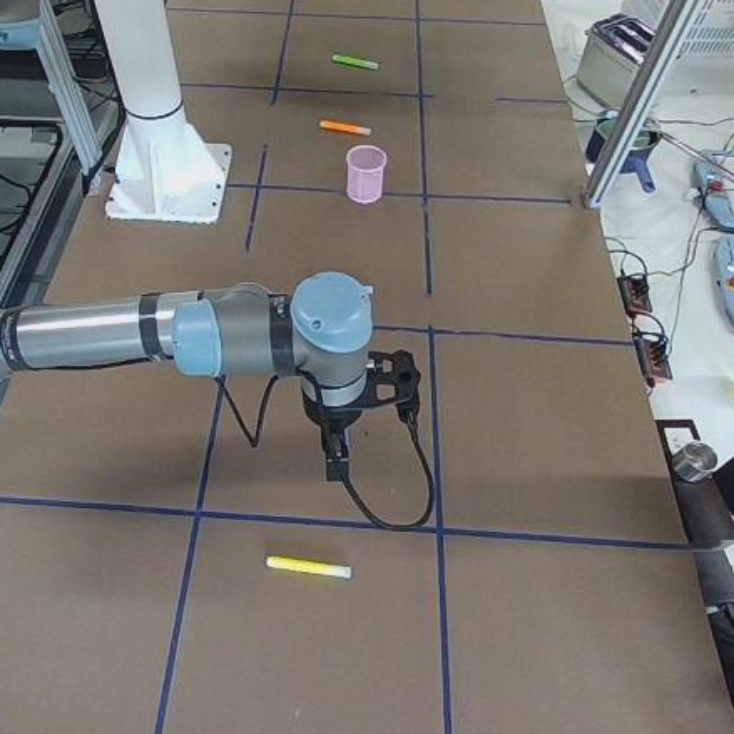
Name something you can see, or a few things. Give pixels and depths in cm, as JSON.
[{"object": "orange highlighter pen", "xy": [326, 124], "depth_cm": 161.3}, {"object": "yellow highlighter pen", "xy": [283, 564], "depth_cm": 97.0}, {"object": "aluminium frame post", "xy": [661, 57], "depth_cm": 113.0}, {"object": "blue pot with lid", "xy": [647, 139], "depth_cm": 163.8}, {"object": "steel cup", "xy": [696, 460], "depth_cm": 109.5}, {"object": "silver toaster", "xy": [614, 47], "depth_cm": 176.9}]
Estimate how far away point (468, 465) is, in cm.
107.2
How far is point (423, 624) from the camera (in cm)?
92.9
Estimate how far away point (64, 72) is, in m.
1.247
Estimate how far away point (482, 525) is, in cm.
101.2
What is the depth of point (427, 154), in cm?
155.4
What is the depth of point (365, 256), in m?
1.354
